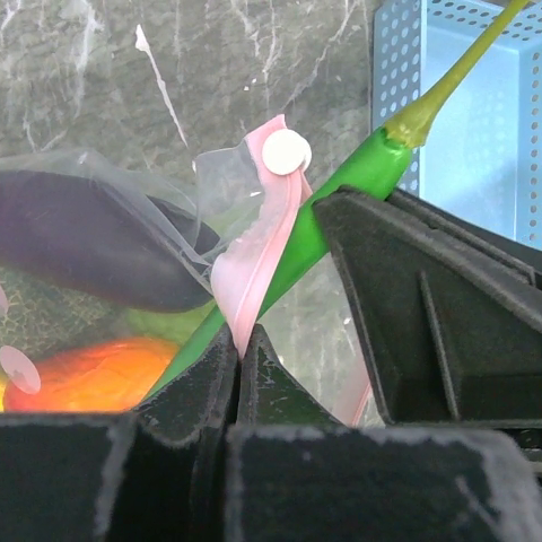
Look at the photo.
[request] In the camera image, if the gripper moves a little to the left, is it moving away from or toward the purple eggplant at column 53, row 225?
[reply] toward
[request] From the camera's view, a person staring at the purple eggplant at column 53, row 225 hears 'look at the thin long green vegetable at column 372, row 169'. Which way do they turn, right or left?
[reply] right
